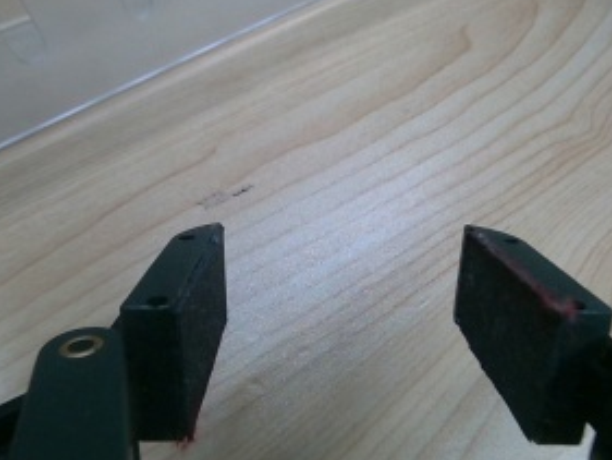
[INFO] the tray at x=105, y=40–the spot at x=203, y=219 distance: 7.1 cm
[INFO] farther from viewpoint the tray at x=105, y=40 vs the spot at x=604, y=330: the tray at x=105, y=40
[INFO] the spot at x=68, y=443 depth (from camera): 4.9 cm
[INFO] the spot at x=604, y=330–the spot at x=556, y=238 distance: 10.0 cm
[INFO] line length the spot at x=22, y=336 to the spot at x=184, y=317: 8.3 cm
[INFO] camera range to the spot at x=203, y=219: 15.2 cm
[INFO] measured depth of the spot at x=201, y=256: 8.6 cm
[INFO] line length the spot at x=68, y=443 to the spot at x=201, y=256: 4.1 cm
